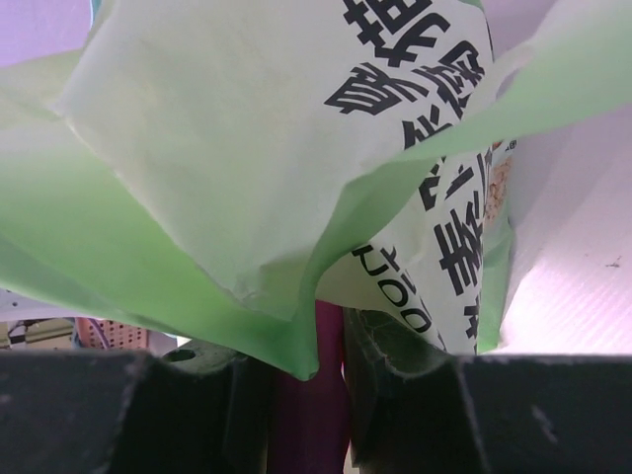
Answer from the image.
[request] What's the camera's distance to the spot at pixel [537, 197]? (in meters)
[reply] roughly 0.216 meters
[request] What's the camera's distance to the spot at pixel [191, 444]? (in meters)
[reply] roughly 0.047 meters
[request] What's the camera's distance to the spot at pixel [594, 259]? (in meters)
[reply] roughly 0.197 meters
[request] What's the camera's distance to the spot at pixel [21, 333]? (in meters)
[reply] roughly 0.832 meters
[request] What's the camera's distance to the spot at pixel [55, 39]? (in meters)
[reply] roughly 0.626 meters
